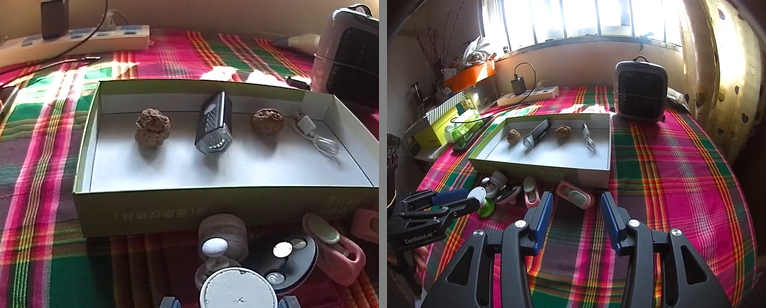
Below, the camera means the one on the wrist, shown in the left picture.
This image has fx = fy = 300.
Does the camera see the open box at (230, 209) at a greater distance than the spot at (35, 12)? no
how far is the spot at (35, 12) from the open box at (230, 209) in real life Roughly 578 millimeters.
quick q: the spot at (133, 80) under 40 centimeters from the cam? yes
